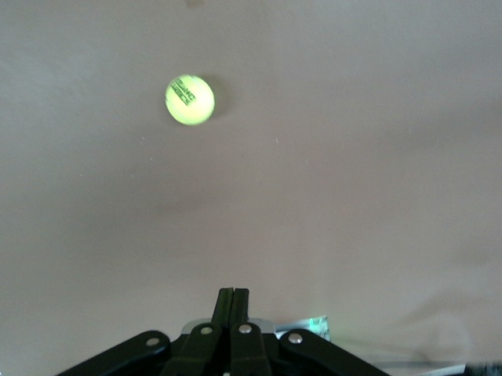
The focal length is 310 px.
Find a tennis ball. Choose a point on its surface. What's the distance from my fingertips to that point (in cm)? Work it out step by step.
Where the fingertips would meet: pixel (234, 306), depth ≈ 16.4 cm
Tennis ball: pixel (189, 95), depth ≈ 40.9 cm
Forward = object depth - fingertip depth = 40.9 - 16.4 = 24.5 cm
Right of the fingertips ≈ -7.6 cm
Down from the fingertips ≈ -19.1 cm
Total distance = √(forward² + right² + down²) = √(24.5² + (-7.6)² + (-19.1)²) = 32.0 cm
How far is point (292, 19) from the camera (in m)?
0.43
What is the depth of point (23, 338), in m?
0.67
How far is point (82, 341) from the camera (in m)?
0.68
